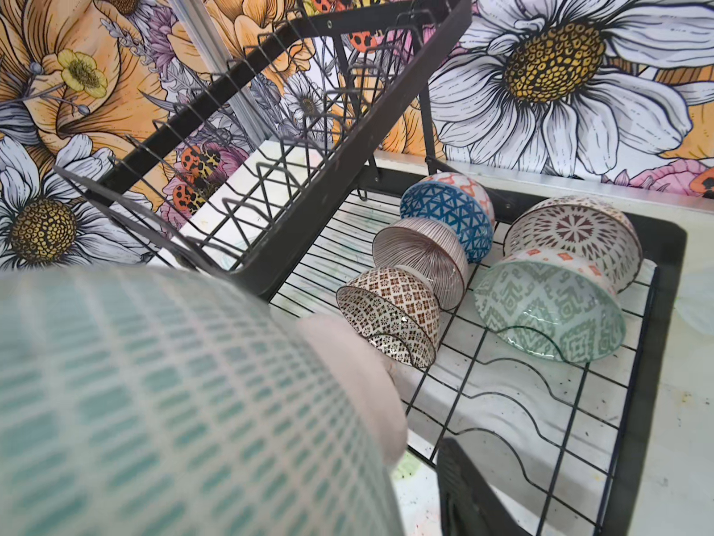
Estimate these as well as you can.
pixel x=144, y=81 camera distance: 59.4 cm
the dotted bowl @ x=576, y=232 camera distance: 31.1 cm
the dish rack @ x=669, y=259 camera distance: 27.2 cm
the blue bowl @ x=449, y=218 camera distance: 31.4 cm
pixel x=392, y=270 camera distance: 28.5 cm
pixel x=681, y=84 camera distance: 30.5 cm
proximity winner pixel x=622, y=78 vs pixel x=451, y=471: pixel x=451, y=471
